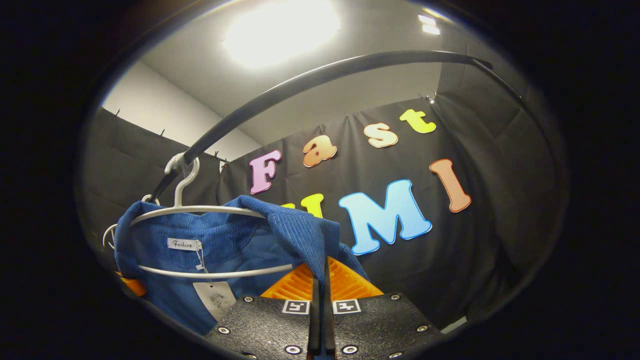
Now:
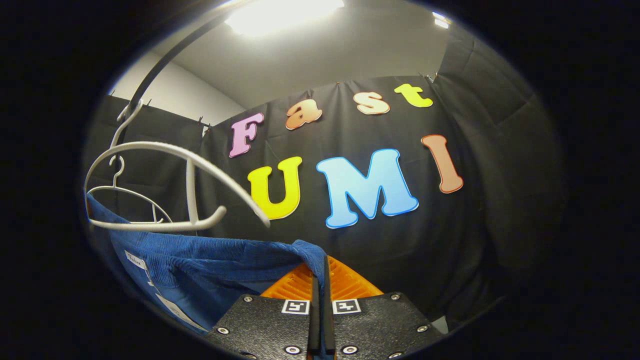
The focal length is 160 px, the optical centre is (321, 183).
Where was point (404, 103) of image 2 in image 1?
[410, 130]
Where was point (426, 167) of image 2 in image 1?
[436, 192]
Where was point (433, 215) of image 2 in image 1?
[446, 232]
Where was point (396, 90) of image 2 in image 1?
[401, 118]
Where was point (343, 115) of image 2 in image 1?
[356, 150]
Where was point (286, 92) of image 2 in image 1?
[299, 127]
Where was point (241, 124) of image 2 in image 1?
[259, 161]
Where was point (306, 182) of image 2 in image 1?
[329, 216]
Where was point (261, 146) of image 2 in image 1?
[282, 184]
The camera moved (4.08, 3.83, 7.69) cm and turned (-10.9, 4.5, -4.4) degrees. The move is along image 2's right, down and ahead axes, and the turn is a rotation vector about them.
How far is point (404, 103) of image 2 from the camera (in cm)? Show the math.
Match in image 1: (410, 130)
Lens distortion: too large to triangulate
Estimated depth ~ 67.0 cm
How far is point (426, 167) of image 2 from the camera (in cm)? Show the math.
Match in image 1: (436, 192)
Lens distortion: too large to triangulate
Estimated depth ~ 53.0 cm
